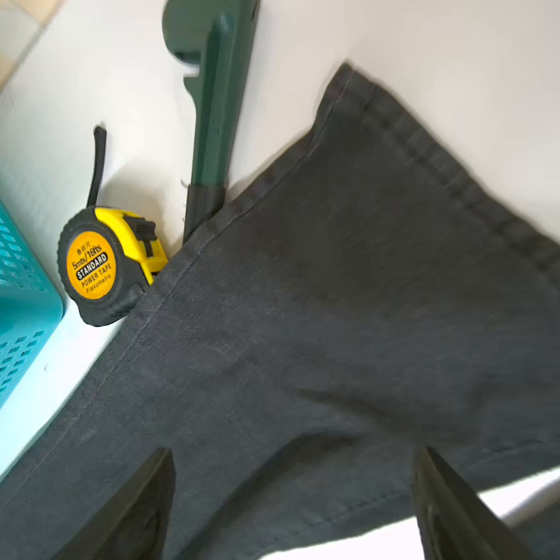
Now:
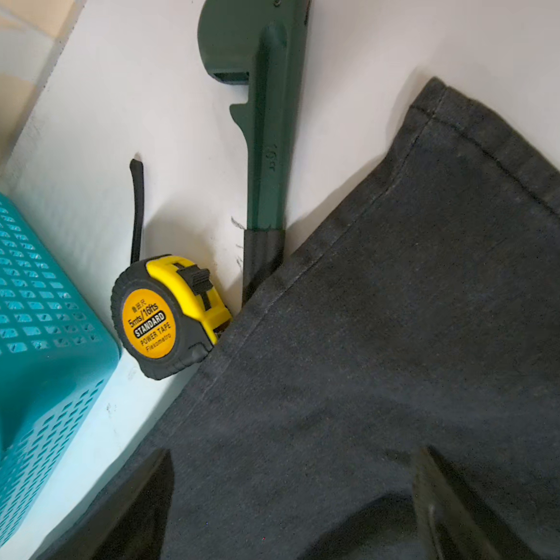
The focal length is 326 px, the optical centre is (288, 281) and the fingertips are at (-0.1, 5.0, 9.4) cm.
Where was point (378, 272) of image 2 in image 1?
[297, 221]
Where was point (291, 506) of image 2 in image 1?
[213, 456]
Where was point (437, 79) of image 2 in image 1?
[347, 63]
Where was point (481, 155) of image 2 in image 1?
[380, 126]
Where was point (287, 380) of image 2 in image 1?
[216, 324]
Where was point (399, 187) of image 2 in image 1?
[317, 151]
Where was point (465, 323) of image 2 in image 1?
[364, 261]
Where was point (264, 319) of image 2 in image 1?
[196, 260]
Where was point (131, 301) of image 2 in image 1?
[76, 244]
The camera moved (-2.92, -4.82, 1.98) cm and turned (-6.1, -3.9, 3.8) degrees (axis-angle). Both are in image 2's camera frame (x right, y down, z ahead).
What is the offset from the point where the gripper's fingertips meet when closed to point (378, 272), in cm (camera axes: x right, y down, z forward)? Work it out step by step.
Same point in image 1: (297, 221)
Lens distortion: small
Corrected for the turn = (297, 221) rotated by (6.1, 3.9, -3.8) degrees = (315, 183)
Parallax in y = 183 - 272 = -89 px
Pixels from centre = 183 - 281 = -98 px
Depth = (focal length * move down - pixels from centre * move ahead) / parallax = (326 * (-4.82) - (-98) * 1.98) / (-89) = (-1571.32 - (-194.04)) / (-89) = -1377.28 / (-89) = 15.5 cm
Right of the camera = (x - centre x) * depth / focal length = (378 - 288) * 15.5 / 326 = 4.3 cm
Down from the camera = (y - centre y) * depth / focal length = (272 - 281) * 15.5 / 326 = -0.4 cm
Offset = (right, down, depth) - fingertips = (4.3, -0.4, 15.5) - (-0.1, 5.0, 9.4) = (4.4, -5.4, 6.1) cm
Between the fingers? no
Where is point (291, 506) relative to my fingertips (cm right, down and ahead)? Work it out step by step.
Same point in image 1: (213, 456)
Lens distortion: small
Corrected for the turn = (213, 456) rotated by (6.1, 3.9, -3.8) degrees = (249, 415)
Parallax in y = 415 - 506 = -91 px
Pixels from centre = 415 - 281 = 134 px
Depth = (focal length * move down - pixels from centre * move ahead) / parallax = (326 * (-4.82) - 134 * 1.98) / (-91) = (-1571.32 - 265.32) / (-91) = -1836.64 / (-91) = 20.2 cm
Right of the camera ~ 0.2 cm
Down from the camera ~ 13.1 cm
Offset = (right, down, depth) - fingertips = (0.2, 13.1, 20.2) - (-0.1, 5.0, 9.4) = (0.3, 8.1, 10.8) cm
Between the fingers? no
